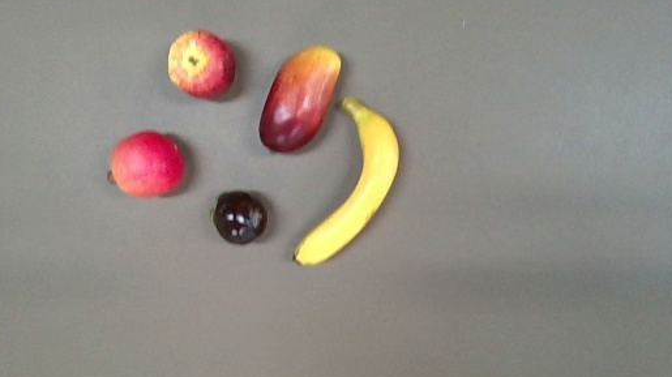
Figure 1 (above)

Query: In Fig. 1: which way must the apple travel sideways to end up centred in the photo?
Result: right
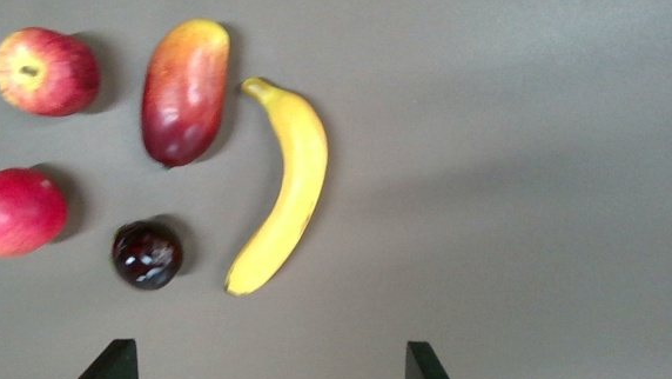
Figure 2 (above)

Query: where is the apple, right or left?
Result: left
